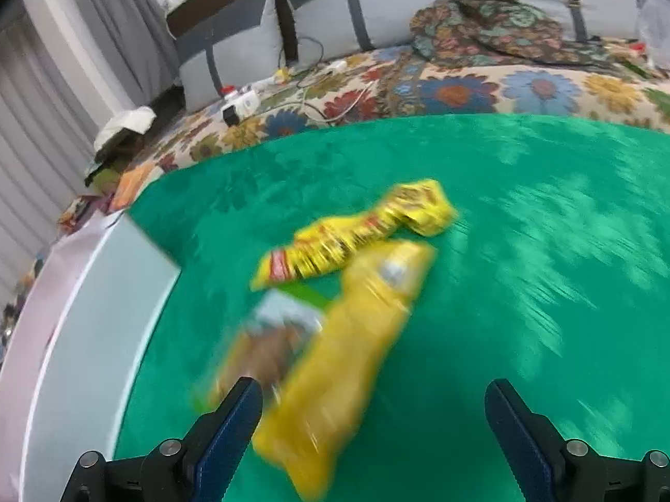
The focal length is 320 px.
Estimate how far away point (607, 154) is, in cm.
22.8
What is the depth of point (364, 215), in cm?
24.4
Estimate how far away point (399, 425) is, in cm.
16.8
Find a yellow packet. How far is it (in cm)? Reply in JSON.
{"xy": [300, 434], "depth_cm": 16.1}
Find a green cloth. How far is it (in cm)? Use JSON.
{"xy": [610, 268], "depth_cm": 17.4}
